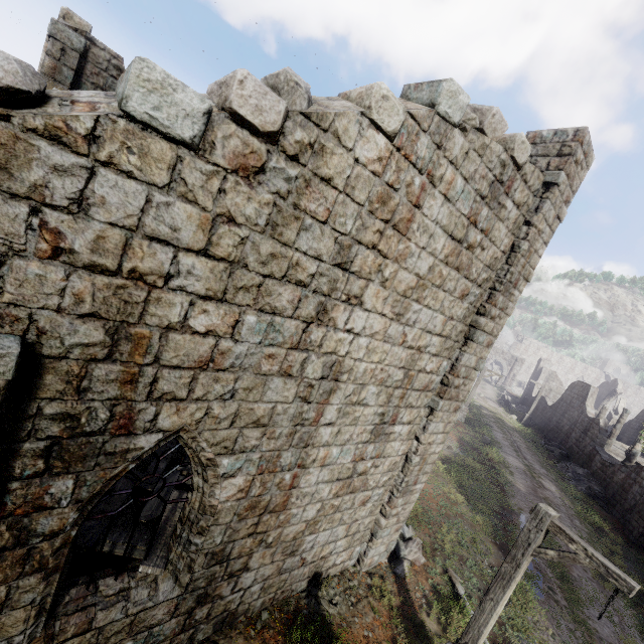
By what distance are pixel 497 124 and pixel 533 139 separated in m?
3.16

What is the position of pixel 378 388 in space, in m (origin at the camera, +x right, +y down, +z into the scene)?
(1.21, 1.42, 6.84)

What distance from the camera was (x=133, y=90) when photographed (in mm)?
2734

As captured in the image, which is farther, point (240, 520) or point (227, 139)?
point (240, 520)

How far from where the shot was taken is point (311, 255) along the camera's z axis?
14.9 feet

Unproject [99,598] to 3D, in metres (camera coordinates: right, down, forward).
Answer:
(-3.34, 4.14, 4.83)

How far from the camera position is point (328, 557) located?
815cm

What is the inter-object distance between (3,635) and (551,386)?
5295cm

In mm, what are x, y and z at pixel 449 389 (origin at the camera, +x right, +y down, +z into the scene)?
(3252, 1735, 8227)

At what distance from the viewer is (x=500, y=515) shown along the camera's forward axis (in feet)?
47.6

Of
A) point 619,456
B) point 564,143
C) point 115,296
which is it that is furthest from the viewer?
point 619,456

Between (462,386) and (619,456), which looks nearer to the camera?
(462,386)

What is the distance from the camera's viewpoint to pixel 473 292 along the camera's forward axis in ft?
25.0

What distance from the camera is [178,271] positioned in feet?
11.6

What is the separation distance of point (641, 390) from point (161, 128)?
3874 inches

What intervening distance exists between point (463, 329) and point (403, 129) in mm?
5109

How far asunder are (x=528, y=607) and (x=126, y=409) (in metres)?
13.0

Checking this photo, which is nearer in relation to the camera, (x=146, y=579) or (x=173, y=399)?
(x=173, y=399)

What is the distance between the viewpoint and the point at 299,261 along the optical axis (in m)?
4.45

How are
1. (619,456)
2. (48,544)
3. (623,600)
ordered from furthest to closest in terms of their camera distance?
1. (619,456)
2. (623,600)
3. (48,544)

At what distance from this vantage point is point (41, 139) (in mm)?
2549

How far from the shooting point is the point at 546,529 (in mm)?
5941

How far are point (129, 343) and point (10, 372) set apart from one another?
98 centimetres
